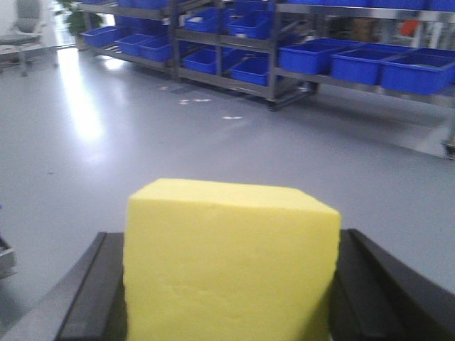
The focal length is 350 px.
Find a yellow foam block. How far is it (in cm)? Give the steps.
Location: (229, 263)
Edges: (123, 260), (337, 260)
Span in pixels = 337 - 123 = 214 px
True span ≈ 5.5 cm
Depth = focal length × true span / span in pixels = 350 × 5.5 / 214 = 9.0 cm
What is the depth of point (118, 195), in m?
1.890
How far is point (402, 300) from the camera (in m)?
0.080
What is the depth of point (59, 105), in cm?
311.9
